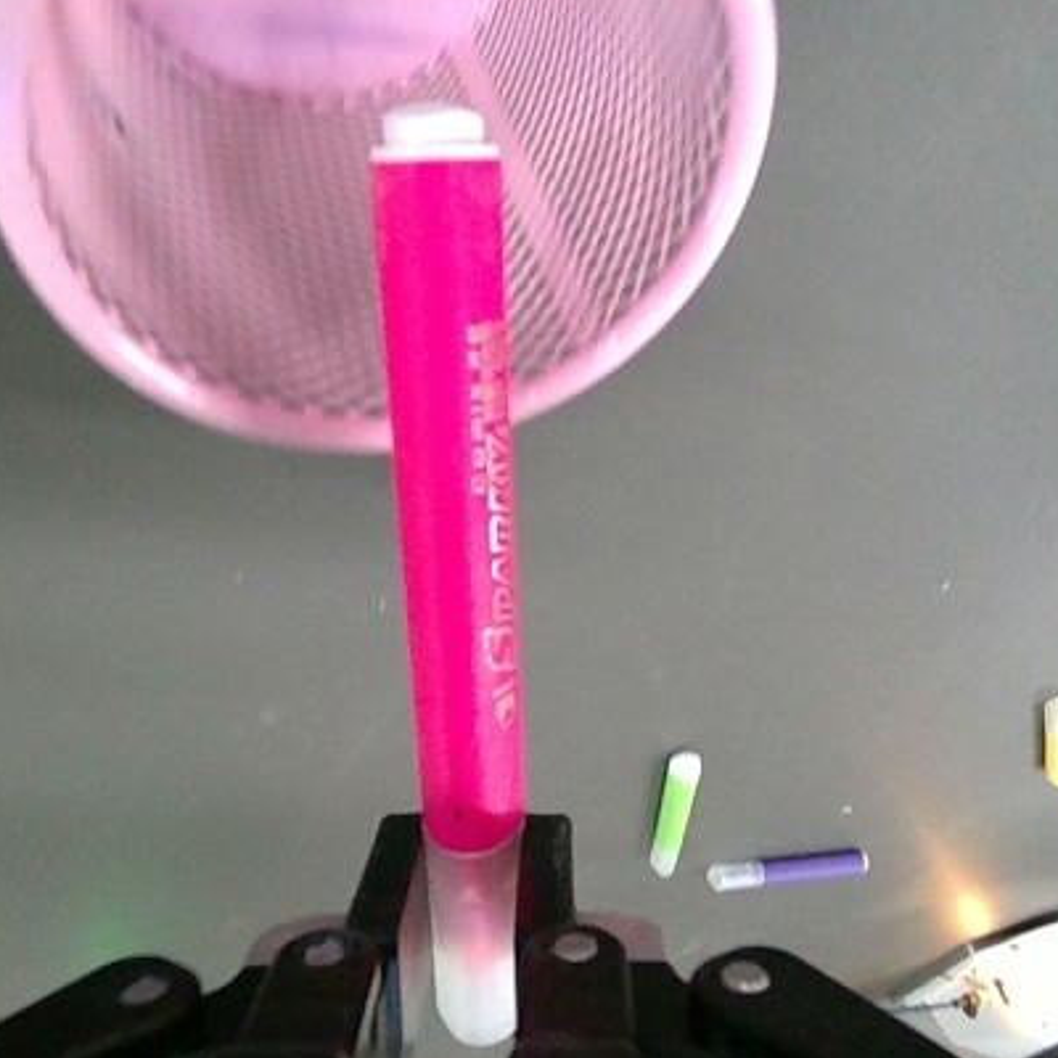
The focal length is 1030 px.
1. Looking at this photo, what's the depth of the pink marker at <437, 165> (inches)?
The pink marker at <437, 165> sits 4.3 in from the camera.
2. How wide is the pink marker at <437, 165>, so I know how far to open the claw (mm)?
The pink marker at <437, 165> is approximately 14 mm in width.
